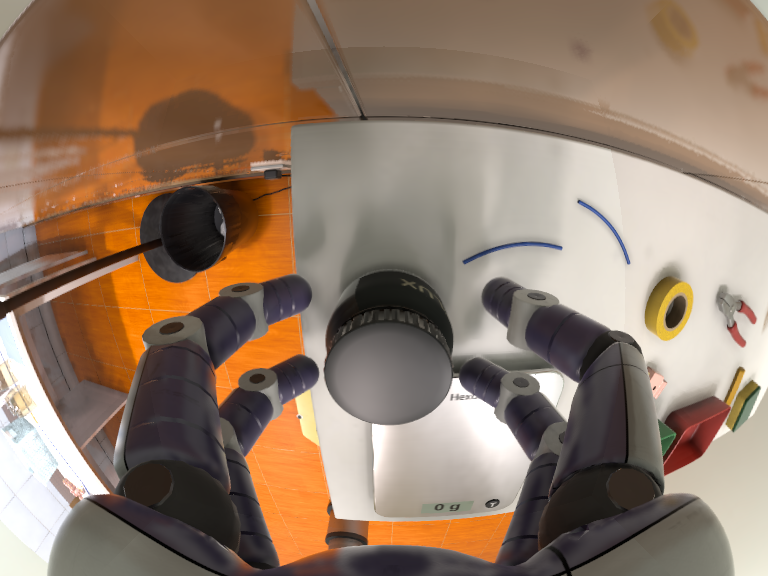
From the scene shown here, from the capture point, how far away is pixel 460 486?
273mm

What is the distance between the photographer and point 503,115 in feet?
0.667

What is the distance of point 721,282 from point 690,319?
7.4 cm

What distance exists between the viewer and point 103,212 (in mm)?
1003

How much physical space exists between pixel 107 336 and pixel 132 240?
675mm

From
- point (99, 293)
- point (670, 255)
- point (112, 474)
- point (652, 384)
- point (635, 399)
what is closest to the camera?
point (635, 399)

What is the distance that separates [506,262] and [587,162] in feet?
0.344

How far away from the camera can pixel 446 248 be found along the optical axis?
212 millimetres

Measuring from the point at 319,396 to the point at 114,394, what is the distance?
2024 mm

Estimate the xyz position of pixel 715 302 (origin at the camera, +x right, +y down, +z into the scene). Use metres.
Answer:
(0.405, 0.018, 0.217)

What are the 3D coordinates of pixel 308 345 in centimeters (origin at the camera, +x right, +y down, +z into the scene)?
(-6.1, 4.6, 24.0)

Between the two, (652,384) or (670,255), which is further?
(652,384)

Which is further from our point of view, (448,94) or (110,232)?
(110,232)

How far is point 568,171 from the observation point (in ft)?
0.620

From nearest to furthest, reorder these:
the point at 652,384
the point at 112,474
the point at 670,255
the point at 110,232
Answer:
the point at 670,255 < the point at 652,384 < the point at 110,232 < the point at 112,474

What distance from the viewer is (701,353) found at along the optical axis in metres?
0.240

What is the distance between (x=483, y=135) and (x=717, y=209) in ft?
0.969

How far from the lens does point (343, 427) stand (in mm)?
268

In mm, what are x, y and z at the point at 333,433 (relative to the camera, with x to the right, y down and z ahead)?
(-49, 140, 271)

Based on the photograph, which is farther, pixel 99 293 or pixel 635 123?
pixel 99 293

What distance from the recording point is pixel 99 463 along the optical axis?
140.0cm

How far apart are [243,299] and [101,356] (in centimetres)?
204.3

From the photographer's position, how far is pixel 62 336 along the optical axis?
4.149 ft
